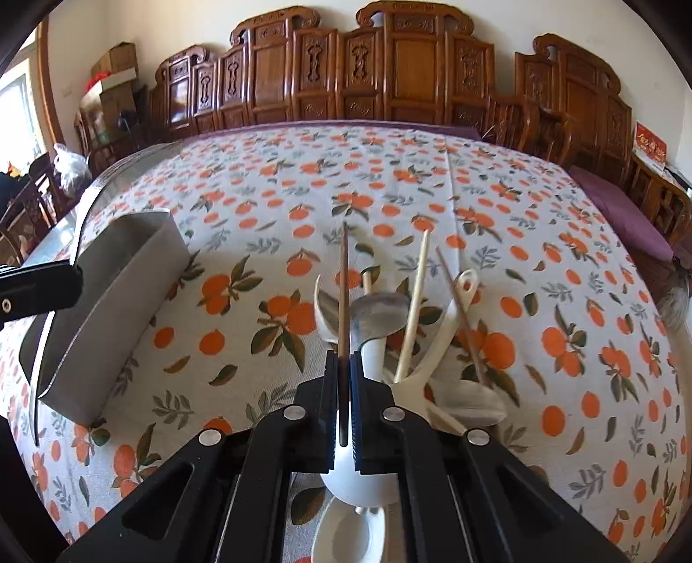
The picture puts the grey tray at (112,305) at a depth of 5.7 inches.
The picture puts the steel spoon at (379,313) at a depth of 6.7 inches.
The picture puts pixel (224,82) at a depth of 43.4 inches.
The picture puts pixel (356,360) at a depth of 4.4 inches.
The picture puts pixel (530,228) at a depth of 10.1 inches.
The picture puts pixel (442,200) at a depth of 11.6 inches.
In this image, the depth of pixel (305,77) is roughly 40.1 inches.
